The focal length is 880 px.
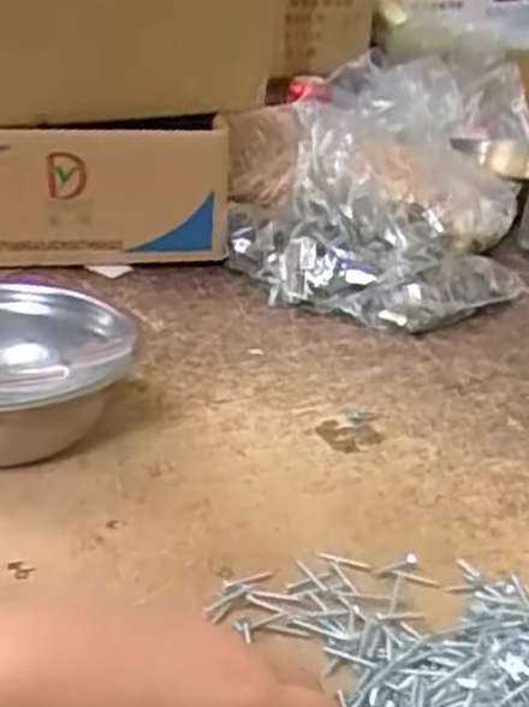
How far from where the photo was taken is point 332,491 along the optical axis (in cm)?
57.2

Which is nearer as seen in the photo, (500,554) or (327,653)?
(327,653)

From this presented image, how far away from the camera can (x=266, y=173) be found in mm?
1044

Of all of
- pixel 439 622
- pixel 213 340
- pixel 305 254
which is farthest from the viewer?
pixel 305 254

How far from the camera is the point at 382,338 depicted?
808 millimetres

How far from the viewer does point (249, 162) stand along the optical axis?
1068mm

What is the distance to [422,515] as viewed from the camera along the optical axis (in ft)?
1.833

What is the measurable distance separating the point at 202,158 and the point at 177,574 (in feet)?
1.649

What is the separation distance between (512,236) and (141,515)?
28.98 inches

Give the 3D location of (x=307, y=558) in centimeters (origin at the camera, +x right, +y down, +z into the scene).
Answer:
(2.4, 11.8, 49.5)

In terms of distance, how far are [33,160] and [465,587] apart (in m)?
0.568

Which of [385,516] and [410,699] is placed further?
[385,516]

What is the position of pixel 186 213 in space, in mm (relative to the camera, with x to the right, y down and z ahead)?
(-78, -137, 893)

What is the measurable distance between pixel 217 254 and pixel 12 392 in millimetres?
461

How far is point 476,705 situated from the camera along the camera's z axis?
1.230 feet

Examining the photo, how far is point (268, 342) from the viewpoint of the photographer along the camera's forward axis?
0.772 metres

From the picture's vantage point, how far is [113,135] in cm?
84.0

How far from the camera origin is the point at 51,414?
20.36 inches

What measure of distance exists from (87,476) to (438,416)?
281 millimetres

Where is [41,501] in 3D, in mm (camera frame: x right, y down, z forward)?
(-135, 90, 520)

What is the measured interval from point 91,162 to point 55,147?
36 millimetres

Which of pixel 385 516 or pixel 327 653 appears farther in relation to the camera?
pixel 385 516

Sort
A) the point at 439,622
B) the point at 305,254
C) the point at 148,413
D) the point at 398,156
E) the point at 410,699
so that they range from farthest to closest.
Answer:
the point at 398,156
the point at 305,254
the point at 148,413
the point at 439,622
the point at 410,699
